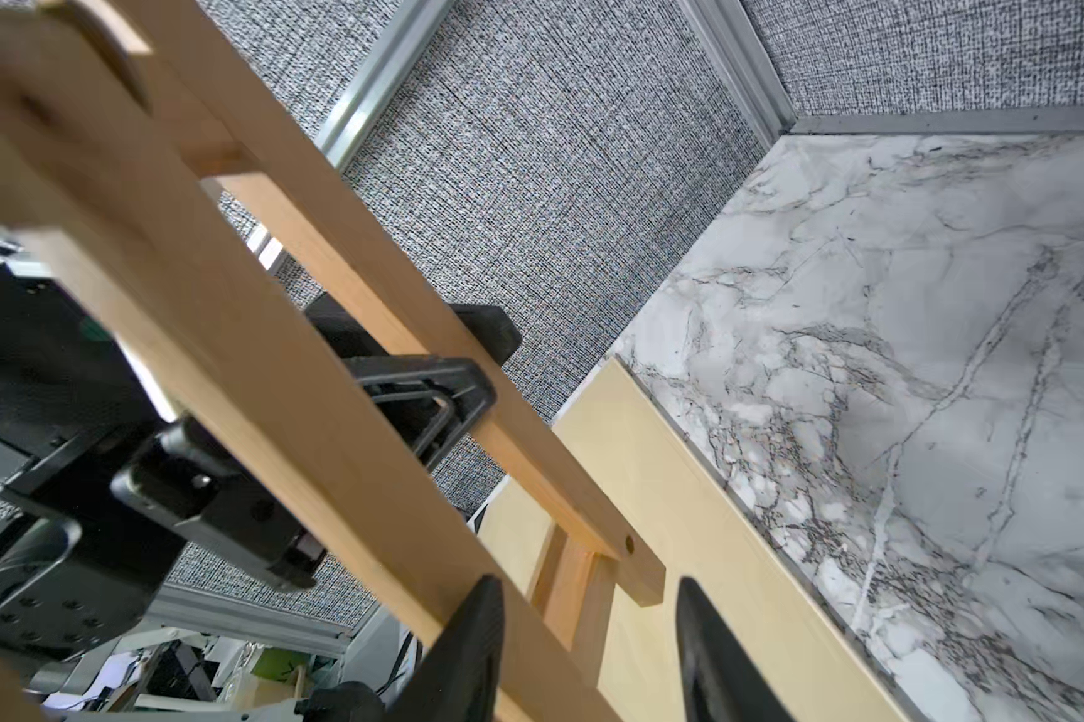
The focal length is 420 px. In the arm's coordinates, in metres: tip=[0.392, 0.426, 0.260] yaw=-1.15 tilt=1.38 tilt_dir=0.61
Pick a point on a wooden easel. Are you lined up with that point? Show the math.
Wooden easel: at (135, 111)
Spot straight below the gripper: below the picture
Offset right in the picture: about -0.002 m
Offset up in the picture: about 0.044 m
Picture right, in the arm's axes = (cos(yaw), sin(yaw)) = (cos(-1.15), sin(-1.15)) = (0.408, -0.913)
Picture up, in the arm's axes = (-sin(yaw), cos(yaw)) = (0.913, 0.408)
Move = offset right * picture right + offset up * picture up = -0.002 * (0.408, -0.913) + 0.044 * (0.913, 0.408) = (0.039, 0.020) m
New position = tip + move = (0.392, 0.426) + (0.039, 0.020) = (0.431, 0.446) m
Distance to move = sqrt(0.039^2 + 0.020^2) = 0.044 m
Lined up (within 0.02 m)? 0.044 >= 0.02, so no
